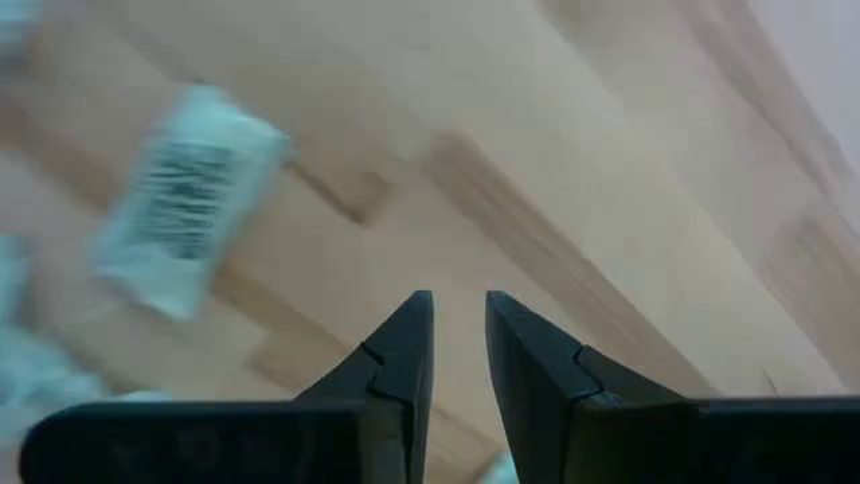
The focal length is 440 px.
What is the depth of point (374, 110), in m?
0.130
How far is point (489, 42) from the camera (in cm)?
13.3
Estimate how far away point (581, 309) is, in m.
0.157
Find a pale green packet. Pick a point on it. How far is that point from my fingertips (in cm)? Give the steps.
Where the fingertips would meet: pixel (469, 315), depth ≈ 10.9 cm
Pale green packet: pixel (217, 149), depth ≈ 12.2 cm
Ahead = object depth - fingertip depth = 12.2 - 10.9 = 1.3 cm
Right of the fingertips ≈ -6.9 cm
Down from the fingertips ≈ -4.4 cm
Distance = √(ahead² + right² + down²) = √(1.3² + (-6.9)² + (-4.4)²) = 8.3 cm
